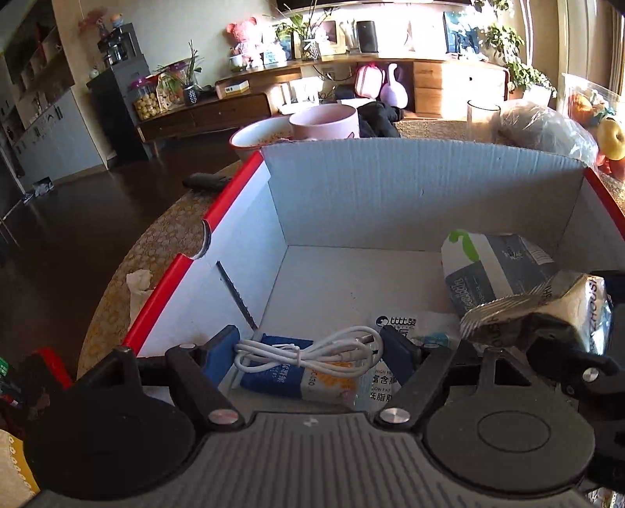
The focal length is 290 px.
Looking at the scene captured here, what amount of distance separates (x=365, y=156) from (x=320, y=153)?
0.034 metres

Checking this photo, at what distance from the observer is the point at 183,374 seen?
75 millimetres

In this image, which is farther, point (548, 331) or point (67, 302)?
point (67, 302)

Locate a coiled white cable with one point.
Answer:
[309,350]

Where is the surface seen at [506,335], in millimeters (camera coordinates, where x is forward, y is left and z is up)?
(111, -92, -35)

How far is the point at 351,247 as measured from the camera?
0.886 ft

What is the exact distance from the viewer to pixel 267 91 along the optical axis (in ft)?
4.999

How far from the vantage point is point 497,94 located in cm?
110.1

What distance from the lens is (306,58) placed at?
140.6cm

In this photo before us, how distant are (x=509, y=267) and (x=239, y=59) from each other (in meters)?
1.965

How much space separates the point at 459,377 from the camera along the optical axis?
8.0 cm

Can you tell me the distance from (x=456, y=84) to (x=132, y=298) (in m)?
1.595

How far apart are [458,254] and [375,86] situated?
1.531 meters

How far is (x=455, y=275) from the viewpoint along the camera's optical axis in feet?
0.609

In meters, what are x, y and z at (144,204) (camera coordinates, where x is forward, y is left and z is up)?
(1.578, 1.016, 0.345)

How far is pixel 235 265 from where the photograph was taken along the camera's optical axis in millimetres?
195

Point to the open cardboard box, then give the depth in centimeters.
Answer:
(422,188), 20.9 centimeters

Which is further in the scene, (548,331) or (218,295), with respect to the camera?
(218,295)

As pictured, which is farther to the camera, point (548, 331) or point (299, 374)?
point (299, 374)
